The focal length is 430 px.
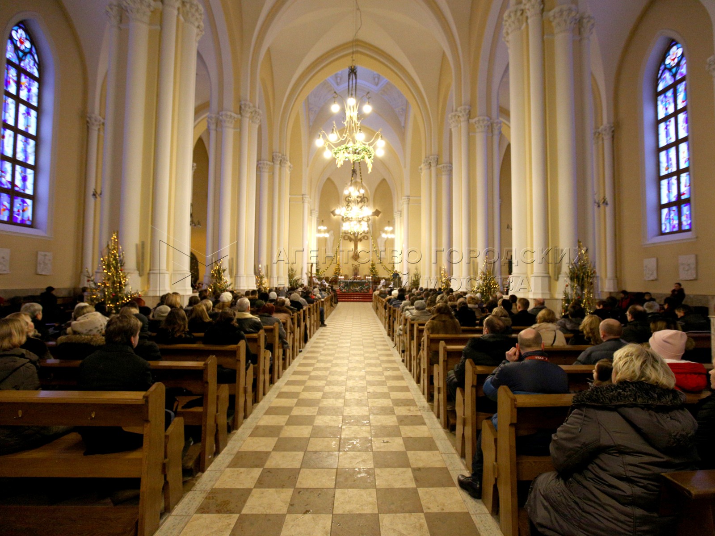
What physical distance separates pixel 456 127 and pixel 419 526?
13.4 meters

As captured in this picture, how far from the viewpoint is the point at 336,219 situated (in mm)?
37320

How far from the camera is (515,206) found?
29.8 feet

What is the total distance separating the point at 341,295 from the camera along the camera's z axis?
1038 inches

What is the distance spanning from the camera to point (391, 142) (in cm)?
2788

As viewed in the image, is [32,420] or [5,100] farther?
[5,100]

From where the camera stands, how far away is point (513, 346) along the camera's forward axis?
3727mm

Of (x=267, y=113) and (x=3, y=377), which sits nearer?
(x=3, y=377)

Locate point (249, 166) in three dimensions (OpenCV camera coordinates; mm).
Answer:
(-3504, -3280, 14086)

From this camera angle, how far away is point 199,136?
875 inches

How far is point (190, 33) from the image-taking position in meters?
8.78

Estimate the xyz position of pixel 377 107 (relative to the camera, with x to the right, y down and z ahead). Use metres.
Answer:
(1.20, -9.60, 25.74)

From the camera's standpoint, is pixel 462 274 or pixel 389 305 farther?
pixel 462 274

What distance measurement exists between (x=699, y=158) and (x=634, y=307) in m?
8.76

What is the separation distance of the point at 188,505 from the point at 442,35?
15074mm

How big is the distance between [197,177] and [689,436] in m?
26.1

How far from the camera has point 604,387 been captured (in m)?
1.77

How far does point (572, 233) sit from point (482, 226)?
5.14 meters

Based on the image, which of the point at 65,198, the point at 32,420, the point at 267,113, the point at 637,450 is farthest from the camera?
the point at 267,113

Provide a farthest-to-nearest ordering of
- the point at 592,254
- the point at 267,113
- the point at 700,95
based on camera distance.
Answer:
the point at 267,113 → the point at 700,95 → the point at 592,254

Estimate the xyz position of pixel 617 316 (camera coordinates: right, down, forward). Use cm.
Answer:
(400, 75, 652)

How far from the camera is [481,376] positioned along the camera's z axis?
11.7 feet

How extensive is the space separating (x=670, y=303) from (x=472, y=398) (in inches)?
235
